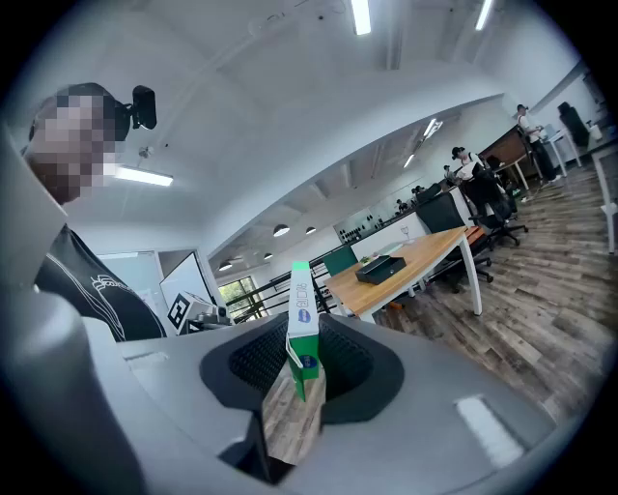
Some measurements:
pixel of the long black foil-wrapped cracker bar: No long black foil-wrapped cracker bar in view
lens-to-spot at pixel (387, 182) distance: 5.73 m
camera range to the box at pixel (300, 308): 0.11 m
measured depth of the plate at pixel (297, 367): No plate in this image
